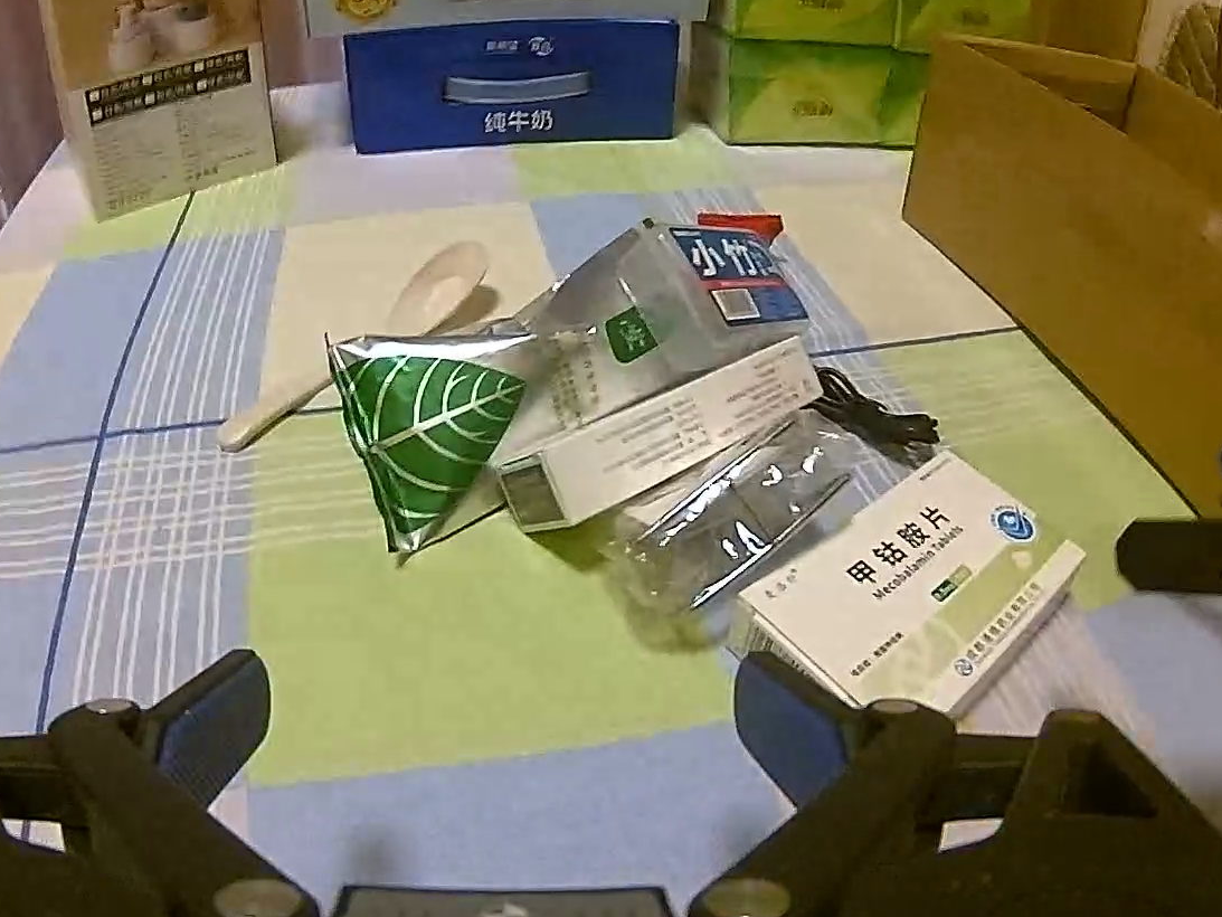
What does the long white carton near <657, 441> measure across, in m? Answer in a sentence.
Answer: The long white carton near <657, 441> is roughly 0.028 m across.
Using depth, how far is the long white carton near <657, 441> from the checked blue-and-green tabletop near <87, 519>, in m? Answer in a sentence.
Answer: Taking depth into account, the long white carton near <657, 441> and the checked blue-and-green tabletop near <87, 519> are 0.218 m apart.
